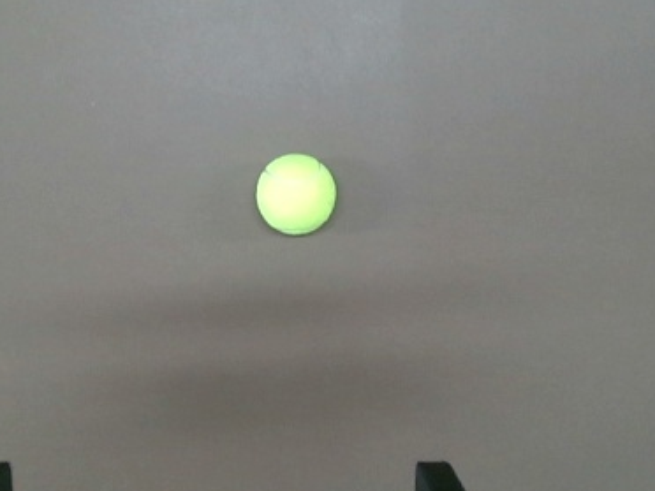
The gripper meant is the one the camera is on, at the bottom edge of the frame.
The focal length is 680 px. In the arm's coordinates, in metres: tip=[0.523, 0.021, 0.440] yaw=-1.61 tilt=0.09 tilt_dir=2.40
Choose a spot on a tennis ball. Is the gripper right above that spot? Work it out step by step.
Tennis ball: at (294, 185)
Spot straight below the gripper: (275, 213)
Gap right in the image ≈ 0.016 m
Gap up in the image ≈ 0.024 m
Image right, in the arm's axes = (cos(yaw), sin(yaw)) = (cos(-1.61), sin(-1.61)) = (-0.039, -0.999)
Image up, in the arm's axes = (-sin(yaw), cos(yaw)) = (0.999, -0.039)
Move = gap right * image right + gap up * image up = 0.016 * (-0.039, -0.999) + 0.024 * (0.999, -0.039) = (0.023, -0.017) m
Goal = tip + move = (0.523, 0.021) + (0.023, -0.017) = (0.546, 0.004) m
Distance to move = sqrt(0.023^2 + (-0.017)^2) = 0.029 m
Lined up (within 0.02 m)? 0.029 >= 0.02, so no
